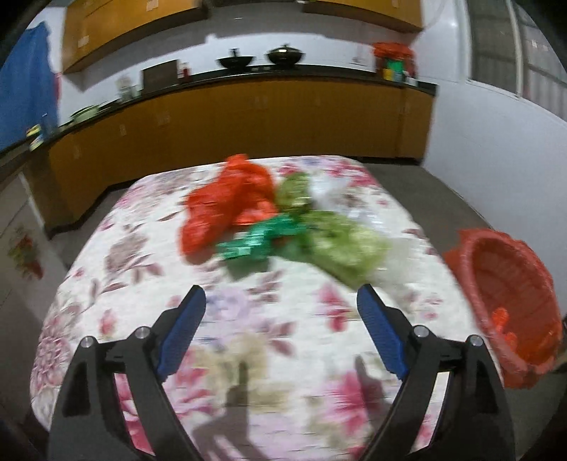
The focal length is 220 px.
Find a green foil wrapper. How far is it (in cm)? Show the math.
Position in the image: (345, 248)
Edge pixels: (322, 268), (353, 220)
Apparent size = √((353 − 322)² + (268 − 220)²) = 57 px
True size ≈ 5.9 cm
Depth = focal length × true size ÷ apparent size = 220 × 5.9 ÷ 57 = 22.8 cm
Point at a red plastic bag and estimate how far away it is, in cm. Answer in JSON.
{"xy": [241, 195], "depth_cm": 27.5}
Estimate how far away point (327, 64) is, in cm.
160.3
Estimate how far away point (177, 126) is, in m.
1.366
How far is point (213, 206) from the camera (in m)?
0.245
